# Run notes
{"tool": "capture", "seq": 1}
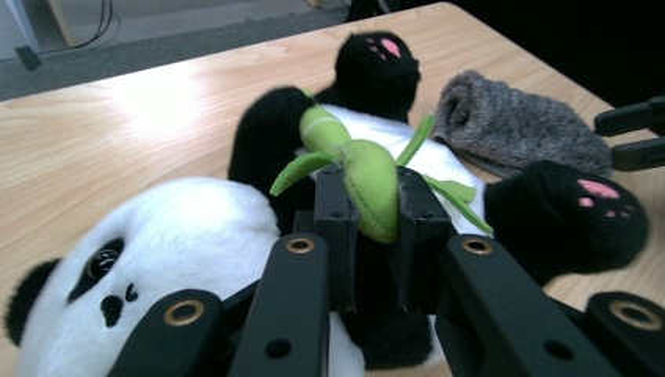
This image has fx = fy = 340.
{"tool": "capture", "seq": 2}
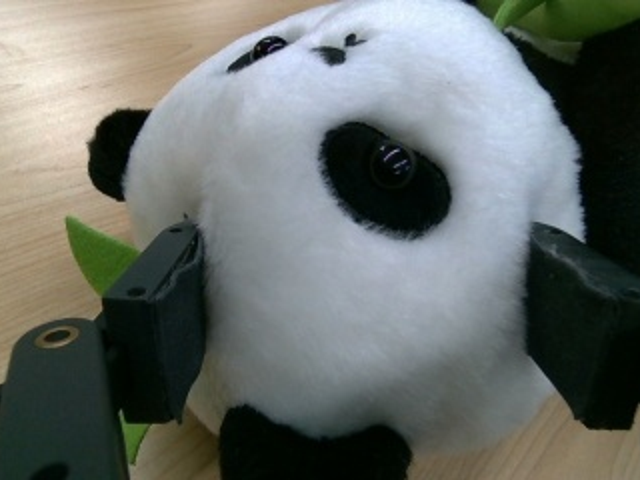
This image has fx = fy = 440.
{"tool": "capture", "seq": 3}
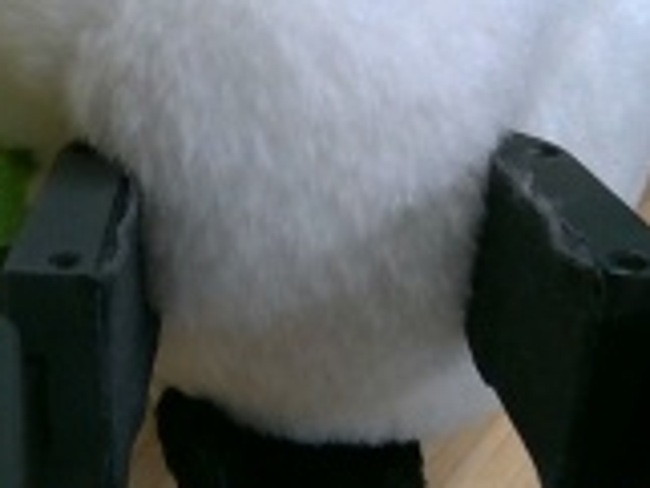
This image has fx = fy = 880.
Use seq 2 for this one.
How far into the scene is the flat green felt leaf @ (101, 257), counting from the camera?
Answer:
The depth of the flat green felt leaf @ (101, 257) is 0.138m.
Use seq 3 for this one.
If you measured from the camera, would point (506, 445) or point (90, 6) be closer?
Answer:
Weighing point (506, 445) against point (90, 6) for camera distance, the nearer is point (90, 6).
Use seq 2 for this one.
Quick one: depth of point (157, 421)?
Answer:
From the lens, point (157, 421) is about 0.072m away.
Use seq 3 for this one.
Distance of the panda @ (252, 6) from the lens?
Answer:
The estimated depth of the panda @ (252, 6) from the camera is 0.077m.
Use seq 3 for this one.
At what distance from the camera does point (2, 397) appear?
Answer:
Point (2, 397) sits 0.062m from the camera.
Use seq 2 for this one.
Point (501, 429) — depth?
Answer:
The distance from the camera to point (501, 429) is 0.090m.
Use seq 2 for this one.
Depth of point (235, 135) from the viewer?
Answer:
The distance from the camera to point (235, 135) is 0.090m.
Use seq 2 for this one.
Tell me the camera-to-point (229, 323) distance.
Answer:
The camera is separated from point (229, 323) by 0.085m.
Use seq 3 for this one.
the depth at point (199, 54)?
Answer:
The camera is separated from point (199, 54) by 0.078m.
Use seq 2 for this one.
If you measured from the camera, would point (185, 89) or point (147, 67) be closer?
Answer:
Depth-wise, of point (185, 89) and point (147, 67), the nearer is point (185, 89).
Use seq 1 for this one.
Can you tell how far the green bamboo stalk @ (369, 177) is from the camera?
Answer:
The green bamboo stalk @ (369, 177) sits 0.098m from the camera.
